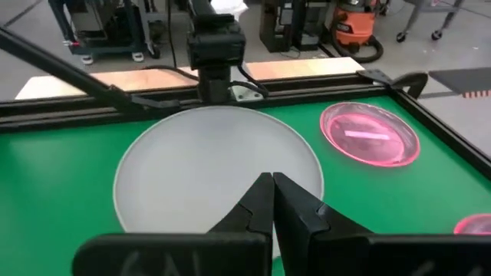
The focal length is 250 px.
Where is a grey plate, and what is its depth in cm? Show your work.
Location: (215, 165)
Edge pixels: (113, 196), (304, 138)
Size in the image = sqrt((304 - 113)^2 + (196 - 138)^2) = 200 px
True size: about 26.8 cm
Distance from the camera = focal length * true size / size in the image = 250 * 26.8 / 200 = 33.5 cm
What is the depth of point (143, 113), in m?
0.40
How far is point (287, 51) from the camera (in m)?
2.80
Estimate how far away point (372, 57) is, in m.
2.68
